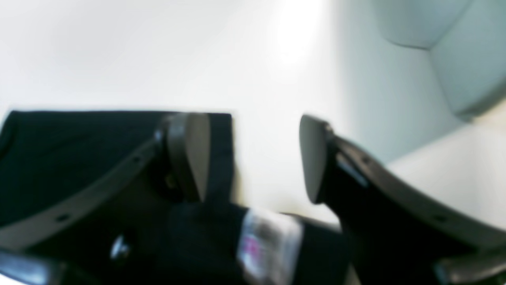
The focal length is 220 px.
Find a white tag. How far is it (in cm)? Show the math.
Pixel: (269, 241)
Edges: (238, 242), (298, 255)
Size in the image = sqrt((298 - 238)^2 + (255 - 242)^2) = 61 px
True size ≈ 4.4 cm
Depth = focal length * true size / size in the image = 220 * 4.4 / 61 = 15.9 cm
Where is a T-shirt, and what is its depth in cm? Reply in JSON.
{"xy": [79, 151], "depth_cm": 17.8}
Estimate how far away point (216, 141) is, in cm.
19.0
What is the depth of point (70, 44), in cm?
22.2
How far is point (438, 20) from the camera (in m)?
0.259
